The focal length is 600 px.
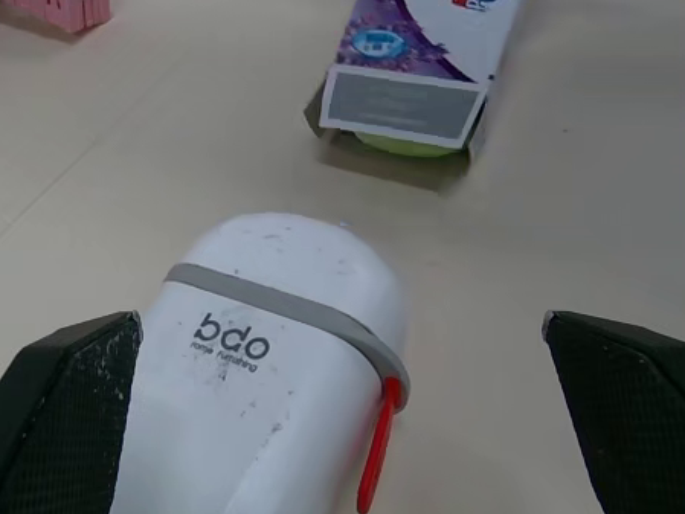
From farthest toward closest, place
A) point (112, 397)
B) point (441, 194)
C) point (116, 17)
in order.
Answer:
point (116, 17) → point (441, 194) → point (112, 397)

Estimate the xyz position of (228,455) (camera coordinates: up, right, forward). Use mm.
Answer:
(-41, -24, 121)

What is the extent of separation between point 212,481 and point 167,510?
11 millimetres

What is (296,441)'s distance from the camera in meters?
0.124

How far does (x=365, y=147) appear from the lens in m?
0.245

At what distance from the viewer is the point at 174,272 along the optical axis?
15.6 centimetres

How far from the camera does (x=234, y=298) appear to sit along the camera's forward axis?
14.7cm

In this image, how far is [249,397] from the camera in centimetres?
12.9

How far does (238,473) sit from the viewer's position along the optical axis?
118 millimetres

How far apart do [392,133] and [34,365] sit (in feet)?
0.537

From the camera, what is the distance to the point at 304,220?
6.47 inches

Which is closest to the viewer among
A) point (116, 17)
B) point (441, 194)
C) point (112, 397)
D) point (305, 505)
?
point (112, 397)

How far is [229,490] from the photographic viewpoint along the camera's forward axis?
0.116 meters

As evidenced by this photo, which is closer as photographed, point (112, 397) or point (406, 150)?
point (112, 397)

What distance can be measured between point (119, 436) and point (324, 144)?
178mm

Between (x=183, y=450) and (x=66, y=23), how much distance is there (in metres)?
0.283

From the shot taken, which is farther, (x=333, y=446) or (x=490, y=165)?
(x=490, y=165)

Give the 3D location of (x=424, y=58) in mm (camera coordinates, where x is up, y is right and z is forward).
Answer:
(68, 28, 215)

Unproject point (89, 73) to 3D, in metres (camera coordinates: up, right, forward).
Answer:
(0.095, -0.131, 0.305)

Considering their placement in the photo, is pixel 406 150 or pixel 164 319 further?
pixel 406 150

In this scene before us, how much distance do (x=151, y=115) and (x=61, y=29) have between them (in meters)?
0.116

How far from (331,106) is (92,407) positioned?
162 mm

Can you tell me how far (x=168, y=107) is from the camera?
0.278 meters
